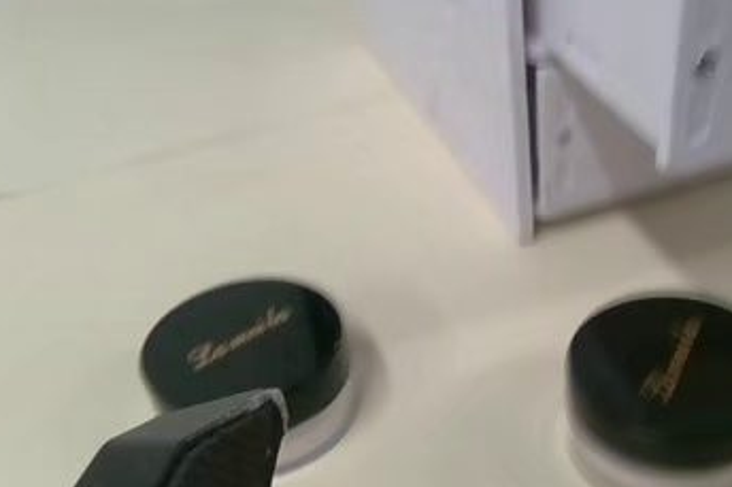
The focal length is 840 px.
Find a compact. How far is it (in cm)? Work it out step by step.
Position in the image: (256, 334)
Opposite edges: (168, 315), (354, 408)
Apparent span = sqrt((354 - 168)^2 + (408 - 315)^2) = 208 px
Real span: about 5.8 cm
Depth = focal length * real span / apparent span = 840 * 5.8 / 208 = 23.4 cm
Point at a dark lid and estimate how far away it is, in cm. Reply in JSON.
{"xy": [677, 381], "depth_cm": 19.5}
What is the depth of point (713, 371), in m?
0.197
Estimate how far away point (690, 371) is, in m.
0.198
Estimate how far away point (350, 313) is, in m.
0.260
